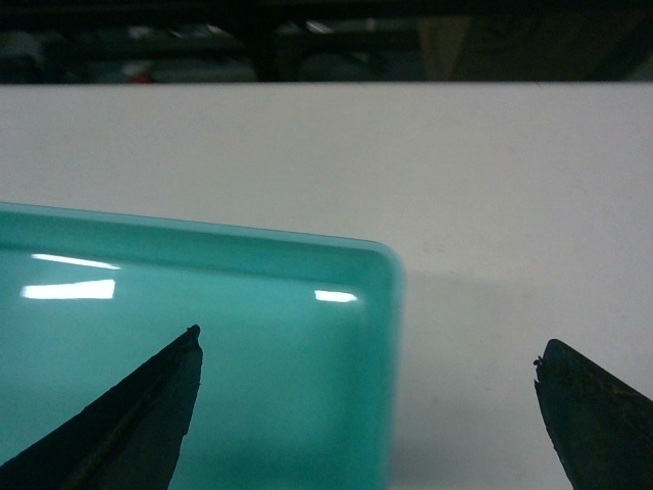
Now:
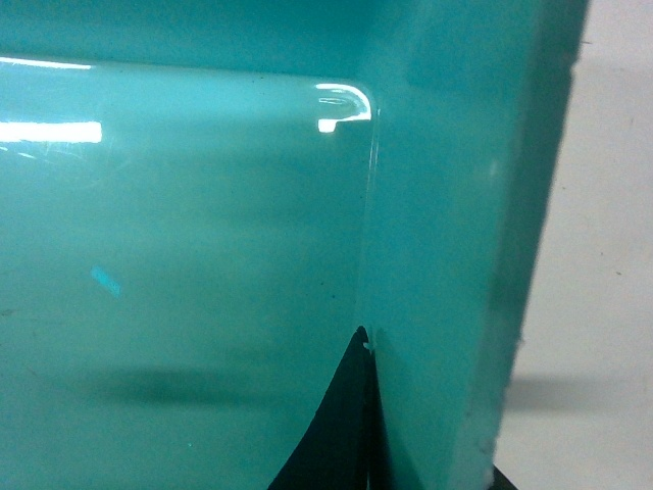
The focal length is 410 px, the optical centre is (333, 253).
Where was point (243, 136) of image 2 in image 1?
[265, 304]
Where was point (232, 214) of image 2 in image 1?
[256, 347]
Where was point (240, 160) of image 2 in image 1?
[263, 317]
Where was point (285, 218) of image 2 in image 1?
[286, 349]
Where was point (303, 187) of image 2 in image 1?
[297, 332]
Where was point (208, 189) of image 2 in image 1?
[244, 333]
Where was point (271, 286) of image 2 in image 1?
[276, 390]
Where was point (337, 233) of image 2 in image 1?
[315, 357]
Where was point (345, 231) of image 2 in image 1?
[319, 356]
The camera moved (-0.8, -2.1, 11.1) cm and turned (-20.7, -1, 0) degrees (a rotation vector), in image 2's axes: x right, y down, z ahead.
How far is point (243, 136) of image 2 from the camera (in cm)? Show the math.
Same point in image 1: (265, 304)
Lens distortion: small
Corrected for the turn = (265, 304) rotated by (20.7, 1, 0) degrees = (271, 154)
Disparity in x = 271 − 243 = 28 px
Pixels from centre = 271 − 333 = -62 px
Depth = (focal length × move right − pixels from centre × move ahead) / disparity = (410 × (-0.8) − (-62) × 11.1) / 28 = (-328 − (-688.2)) / 28 = 360.2 / 28 = 12.9 cm
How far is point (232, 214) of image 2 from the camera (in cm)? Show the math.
Same point in image 1: (256, 347)
Lens distortion: small
Corrected for the turn = (256, 347) rotated by (20.7, 1, 0) degrees = (265, 197)
Disparity in x = 265 − 232 = 33 px
Pixels from centre = 265 − 333 = -68 px
Depth = (focal length × move right − pixels from centre × move ahead) / disparity = (410 × (-0.8) − (-68) × 11.1) / 33 = (-328 − (-754.8)) / 33 = 426.8 / 33 = 12.9 cm
